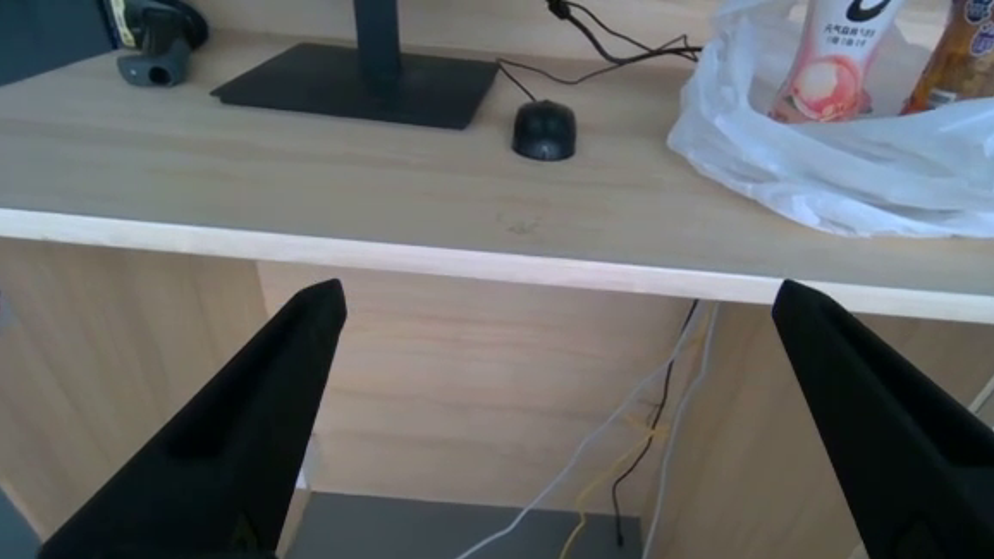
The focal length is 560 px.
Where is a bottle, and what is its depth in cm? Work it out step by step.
Location: (822, 97)
Opposite edges: (799, 46), (868, 69)
Size in the image = √((868 - 799)² + (69 - 46)²) = 73 px
Physical size ≈ 5.4 cm
Distance = focal length × physical size / size in the image = 560 × 5.4 / 73 = 41.4 cm
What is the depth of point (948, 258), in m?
0.355
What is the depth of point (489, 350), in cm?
98.3
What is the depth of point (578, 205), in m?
0.377
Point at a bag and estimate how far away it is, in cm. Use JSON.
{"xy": [957, 171], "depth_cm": 30.5}
